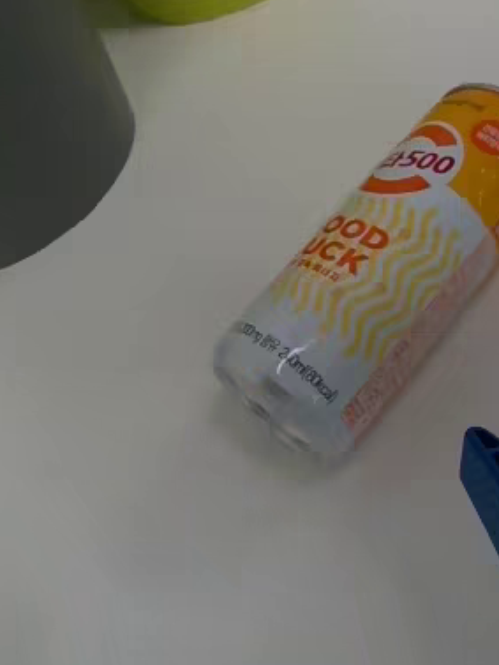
Between the spot at x=233, y=103 and the can at x=395, y=270, the one closer to the camera is the can at x=395, y=270.
Relative to the camera, the spot at x=196, y=614 sits at a depth of 8.8 inches.
The 3D distance between the can at x=395, y=270 and the spot at x=448, y=332 comes to 2.0 inches.
The estimated depth of the spot at x=448, y=332 from the camera is 9.9 inches.
From the camera's viewpoint, the farther of the spot at x=37, y=334 and the spot at x=295, y=526 is the spot at x=37, y=334.
The camera's distance to the spot at x=208, y=187 comes out to 13.2 inches.
